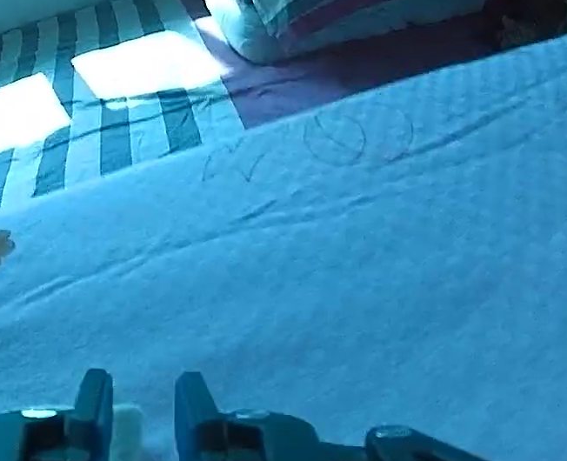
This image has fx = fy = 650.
Of point (470, 84) and point (32, 331), the camera is farther from point (470, 84).
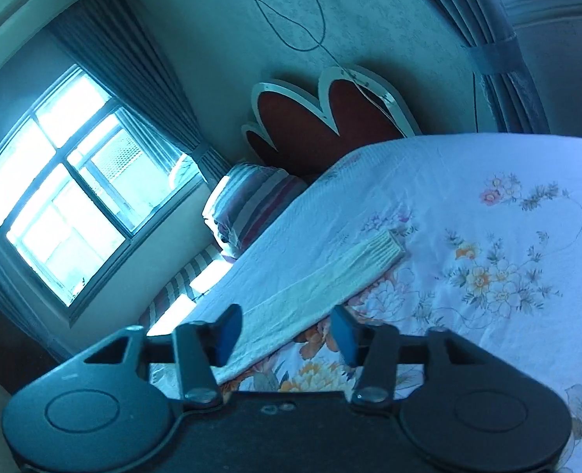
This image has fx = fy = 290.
Of point (267, 343) and point (115, 86), the camera is farther from point (115, 86).
